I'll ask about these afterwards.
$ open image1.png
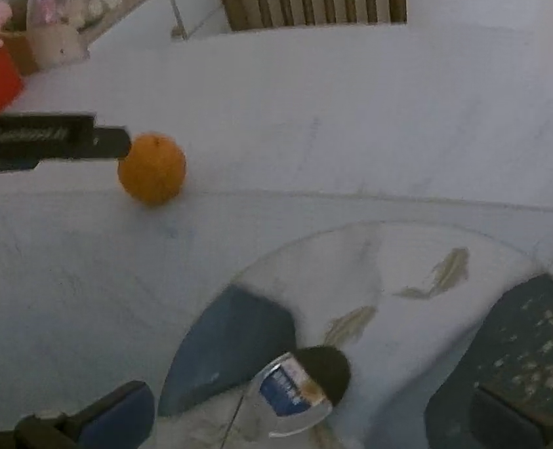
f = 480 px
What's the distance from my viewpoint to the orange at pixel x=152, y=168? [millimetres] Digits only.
352
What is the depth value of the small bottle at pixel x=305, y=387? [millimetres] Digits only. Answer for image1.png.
221
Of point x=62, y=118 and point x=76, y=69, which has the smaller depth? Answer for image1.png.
point x=62, y=118
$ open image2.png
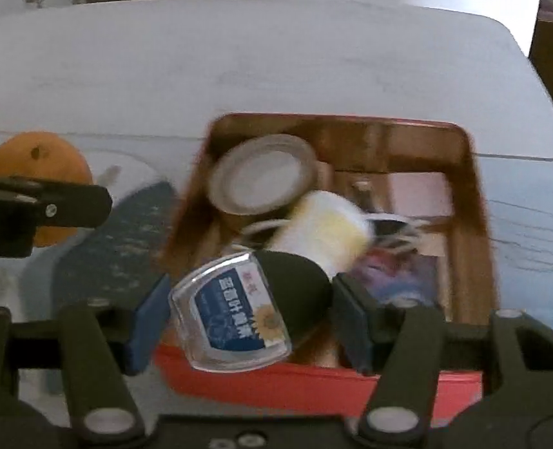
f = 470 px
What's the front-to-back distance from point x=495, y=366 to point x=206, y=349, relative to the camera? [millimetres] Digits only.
59
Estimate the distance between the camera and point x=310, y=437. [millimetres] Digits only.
58
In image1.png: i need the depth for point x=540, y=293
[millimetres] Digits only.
242
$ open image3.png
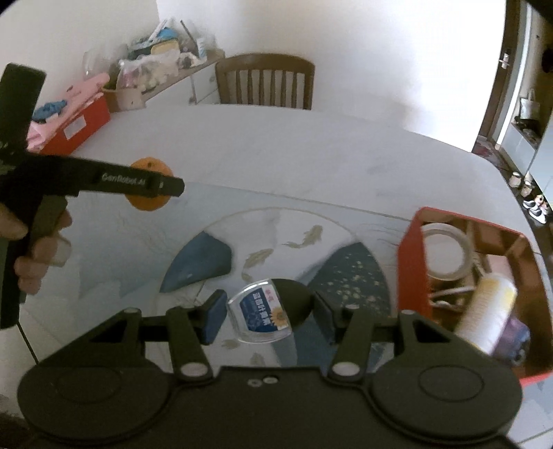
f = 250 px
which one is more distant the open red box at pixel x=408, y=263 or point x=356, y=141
point x=356, y=141
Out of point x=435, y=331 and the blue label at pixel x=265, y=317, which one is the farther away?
blue label at pixel x=265, y=317
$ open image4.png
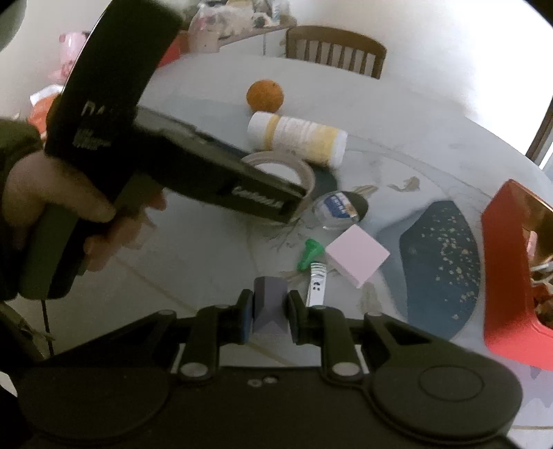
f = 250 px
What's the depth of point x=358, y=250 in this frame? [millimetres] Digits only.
201
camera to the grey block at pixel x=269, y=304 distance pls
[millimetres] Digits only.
122
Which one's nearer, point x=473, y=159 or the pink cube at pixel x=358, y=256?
pink cube at pixel x=358, y=256
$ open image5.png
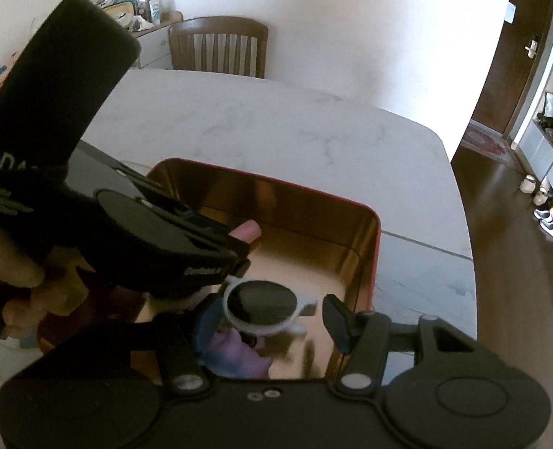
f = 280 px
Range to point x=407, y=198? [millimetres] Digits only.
297
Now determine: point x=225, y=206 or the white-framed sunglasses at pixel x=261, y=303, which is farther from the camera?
point x=225, y=206
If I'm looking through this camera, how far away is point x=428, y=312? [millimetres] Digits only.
210
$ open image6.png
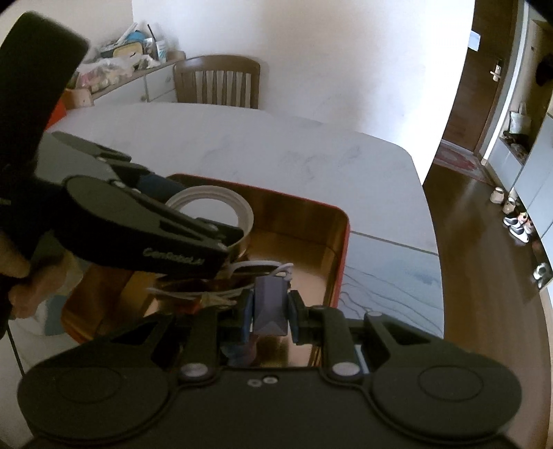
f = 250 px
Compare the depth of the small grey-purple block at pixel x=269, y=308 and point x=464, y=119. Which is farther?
point x=464, y=119
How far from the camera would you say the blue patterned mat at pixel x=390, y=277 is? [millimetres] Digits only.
241
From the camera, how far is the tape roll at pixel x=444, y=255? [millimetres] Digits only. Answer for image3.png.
223
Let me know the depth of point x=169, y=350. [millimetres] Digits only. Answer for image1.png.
276
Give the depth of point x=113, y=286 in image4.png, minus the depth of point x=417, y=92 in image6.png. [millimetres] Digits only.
-637
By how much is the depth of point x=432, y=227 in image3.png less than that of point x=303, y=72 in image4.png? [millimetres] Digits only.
228
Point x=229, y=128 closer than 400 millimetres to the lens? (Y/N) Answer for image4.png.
Y
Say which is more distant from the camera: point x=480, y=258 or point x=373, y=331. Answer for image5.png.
point x=480, y=258
